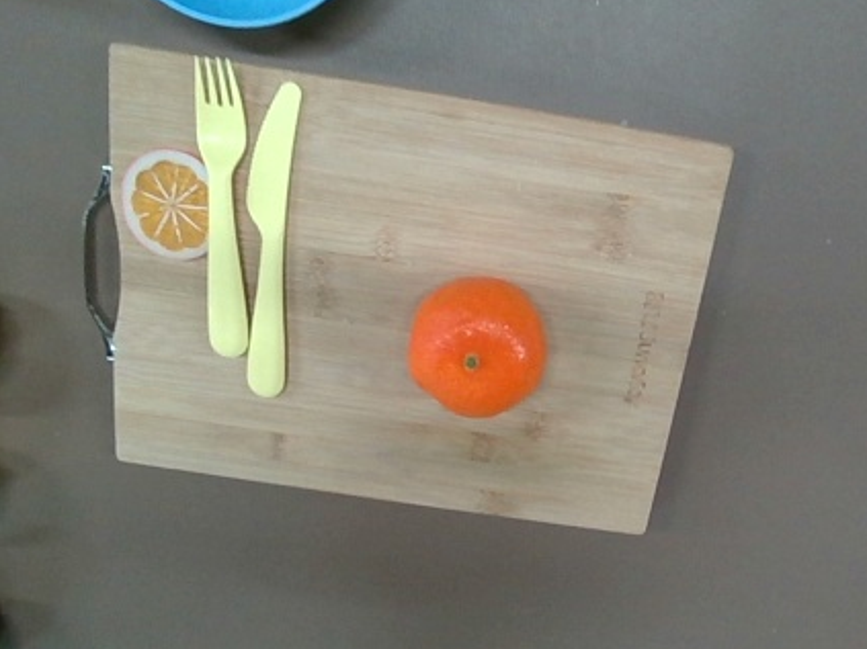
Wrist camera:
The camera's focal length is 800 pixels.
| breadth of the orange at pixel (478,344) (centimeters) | 7.1 |
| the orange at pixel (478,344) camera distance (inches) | 15.8 |
